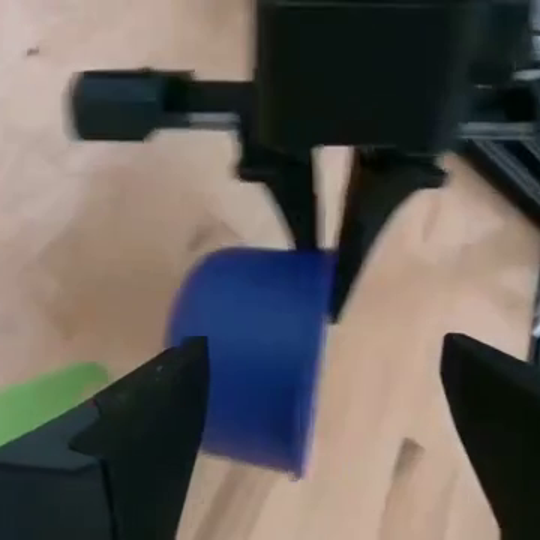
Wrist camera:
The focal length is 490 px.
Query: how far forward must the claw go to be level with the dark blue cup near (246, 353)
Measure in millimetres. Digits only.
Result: 24
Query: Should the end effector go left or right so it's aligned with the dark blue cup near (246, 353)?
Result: left
